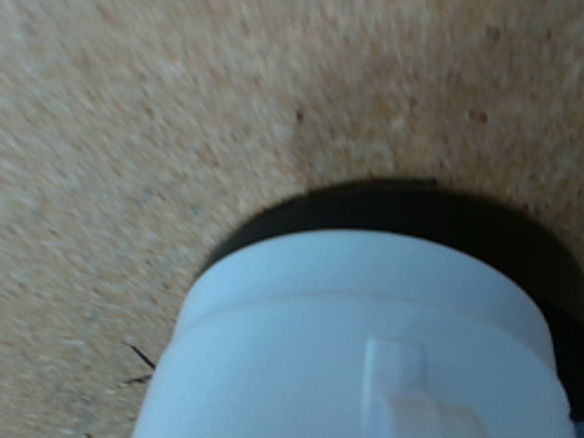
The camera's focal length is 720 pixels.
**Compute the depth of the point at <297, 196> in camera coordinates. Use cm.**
Approx. 18.4 centimetres.

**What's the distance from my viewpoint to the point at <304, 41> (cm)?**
Approx. 15.4 centimetres.

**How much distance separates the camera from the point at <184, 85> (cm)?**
Approx. 16.4 centimetres.

